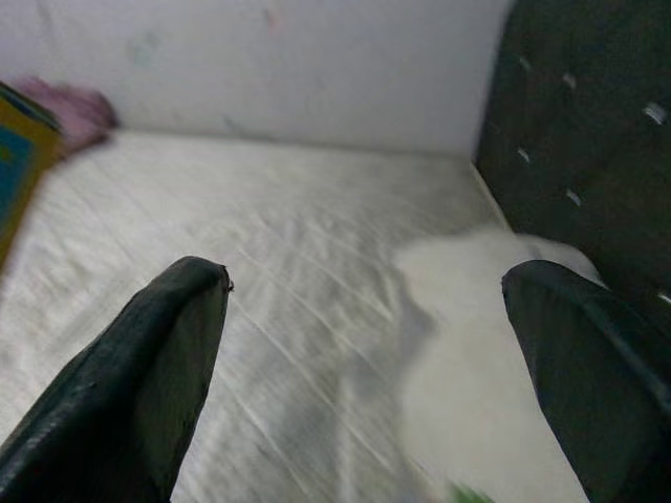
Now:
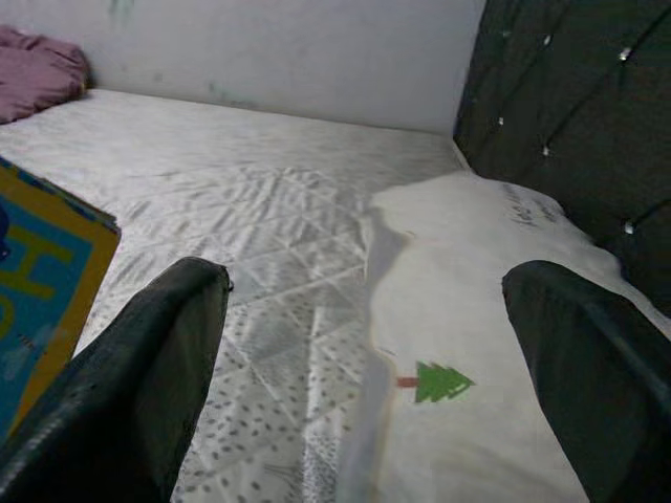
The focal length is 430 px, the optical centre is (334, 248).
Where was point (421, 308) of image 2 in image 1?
[451, 412]
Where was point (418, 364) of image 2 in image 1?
[450, 484]
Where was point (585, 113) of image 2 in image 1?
[613, 166]
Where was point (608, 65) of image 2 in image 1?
[635, 119]
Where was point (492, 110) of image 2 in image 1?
[515, 142]
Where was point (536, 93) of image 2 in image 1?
[559, 134]
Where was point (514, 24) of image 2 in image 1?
[532, 55]
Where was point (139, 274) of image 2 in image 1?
hidden
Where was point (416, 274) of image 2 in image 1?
[444, 366]
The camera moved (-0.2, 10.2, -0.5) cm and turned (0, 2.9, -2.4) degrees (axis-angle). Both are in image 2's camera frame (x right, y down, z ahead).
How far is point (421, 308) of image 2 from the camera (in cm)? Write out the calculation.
Same point in image 1: (451, 412)
Lens distortion: small
With the camera's turn undone = (451, 412) rotated by (0, -2.9, 2.4) degrees = (421, 414)
Parallax in y = 414 − 308 = 106 px
Pixels from centre = 414 − 248 = 166 px
Depth = (focal length × move down − pixels from centre × move ahead) ÷ parallax = (430 × 10.2 − 166 × (-0.5)) ÷ 106 = (4386 − (-83)) ÷ 106 = 4469 ÷ 106 = 42.2 cm
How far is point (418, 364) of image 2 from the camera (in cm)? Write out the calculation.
Same point in image 1: (450, 484)
Lens distortion: small
With the camera's turn undone = (450, 484) rotated by (0, -2.9, 2.4) degrees = (417, 485)
Parallax in y = 485 − 364 = 121 px
Pixels from centre = 485 − 248 = 237 px
Depth = (focal length × move down − pixels from centre × move ahead) ÷ parallax = (430 × 10.2 − 237 × (-0.5)) ÷ 121 = (4386 − (-118.5)) ÷ 121 = 4504.5 ÷ 121 = 37.2 cm
